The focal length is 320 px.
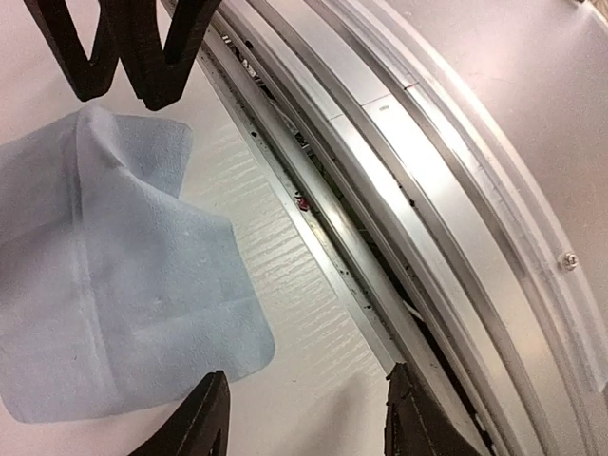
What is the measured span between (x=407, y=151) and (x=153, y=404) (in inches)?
5.88

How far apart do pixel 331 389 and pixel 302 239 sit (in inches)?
2.42

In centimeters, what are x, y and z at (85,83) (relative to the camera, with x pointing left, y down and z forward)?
(8.3, -5.6, 10.3)

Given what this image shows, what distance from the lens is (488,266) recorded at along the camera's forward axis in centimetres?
12.5

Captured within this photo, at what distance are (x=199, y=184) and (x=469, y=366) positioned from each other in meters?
0.14

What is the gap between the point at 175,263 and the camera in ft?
0.40

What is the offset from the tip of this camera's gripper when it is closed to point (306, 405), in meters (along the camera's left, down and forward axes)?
(-0.005, 0.018, 0.019)

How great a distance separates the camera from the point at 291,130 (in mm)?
149

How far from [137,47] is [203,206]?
70mm

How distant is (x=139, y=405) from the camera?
0.10 metres

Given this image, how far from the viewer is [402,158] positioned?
0.13 m

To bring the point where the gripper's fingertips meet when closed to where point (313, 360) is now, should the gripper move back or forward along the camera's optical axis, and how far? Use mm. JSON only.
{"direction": "forward", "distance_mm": 25}

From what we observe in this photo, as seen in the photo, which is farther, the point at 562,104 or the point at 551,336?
the point at 562,104

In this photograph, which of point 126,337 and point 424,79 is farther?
point 424,79

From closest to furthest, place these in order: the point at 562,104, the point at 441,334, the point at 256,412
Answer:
the point at 256,412 < the point at 441,334 < the point at 562,104

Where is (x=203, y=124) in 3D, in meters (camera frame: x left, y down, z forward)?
(0.042, -0.045, 0.140)

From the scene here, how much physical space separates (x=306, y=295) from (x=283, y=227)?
2.9 centimetres

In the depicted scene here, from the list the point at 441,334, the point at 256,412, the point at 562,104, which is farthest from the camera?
the point at 562,104

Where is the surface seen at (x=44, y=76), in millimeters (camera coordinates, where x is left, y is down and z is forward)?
(148, -86, 138)

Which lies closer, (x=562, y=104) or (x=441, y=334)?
(x=441, y=334)

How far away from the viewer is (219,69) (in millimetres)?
152

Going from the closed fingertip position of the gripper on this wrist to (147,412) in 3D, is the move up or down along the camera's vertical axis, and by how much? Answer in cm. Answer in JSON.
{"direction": "down", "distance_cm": 2.2}

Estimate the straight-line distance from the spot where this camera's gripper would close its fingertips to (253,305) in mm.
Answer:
38

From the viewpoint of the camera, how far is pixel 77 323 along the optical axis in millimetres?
108

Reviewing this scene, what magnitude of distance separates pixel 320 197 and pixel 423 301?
66 mm

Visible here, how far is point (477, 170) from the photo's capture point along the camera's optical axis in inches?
5.40

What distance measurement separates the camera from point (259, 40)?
0.15 meters
